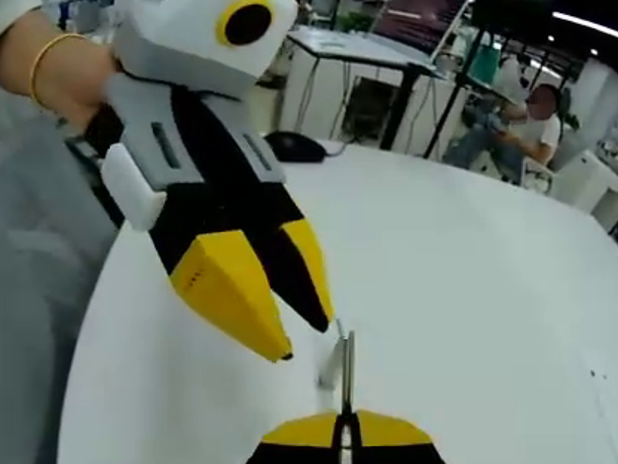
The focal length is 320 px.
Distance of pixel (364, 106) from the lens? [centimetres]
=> 219.6
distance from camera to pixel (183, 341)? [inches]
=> 9.0
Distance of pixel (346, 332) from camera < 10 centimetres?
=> No
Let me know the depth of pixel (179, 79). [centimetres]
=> 12.4
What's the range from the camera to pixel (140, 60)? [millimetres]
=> 102
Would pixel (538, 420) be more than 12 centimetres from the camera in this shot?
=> Yes
